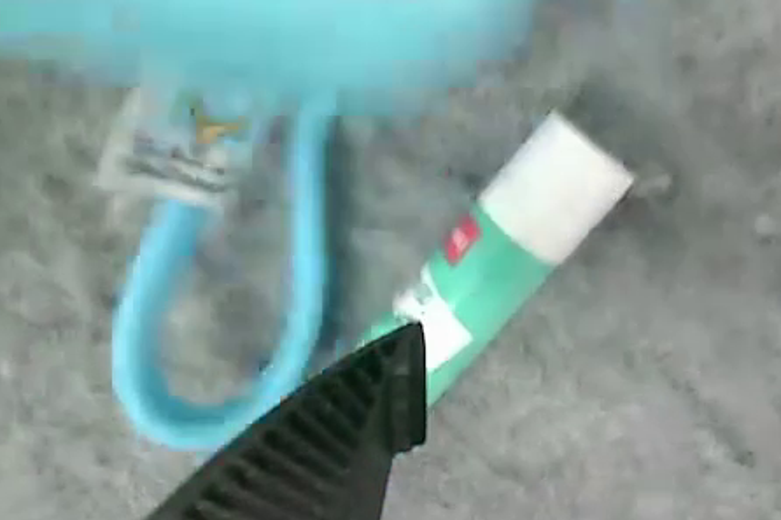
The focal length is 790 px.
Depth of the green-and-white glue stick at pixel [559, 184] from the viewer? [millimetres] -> 144 millimeters
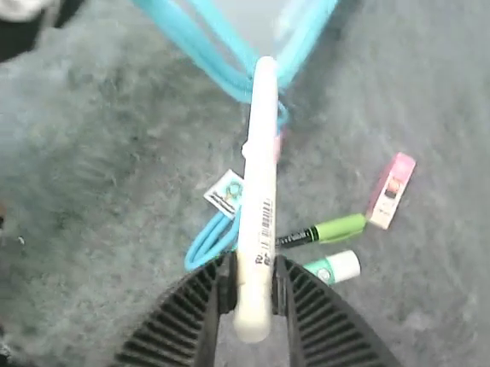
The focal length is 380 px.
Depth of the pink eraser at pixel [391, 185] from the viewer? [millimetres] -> 306 millimeters
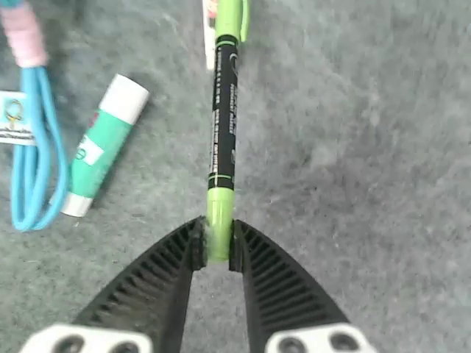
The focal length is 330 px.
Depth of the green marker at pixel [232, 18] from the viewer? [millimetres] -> 150 millimeters
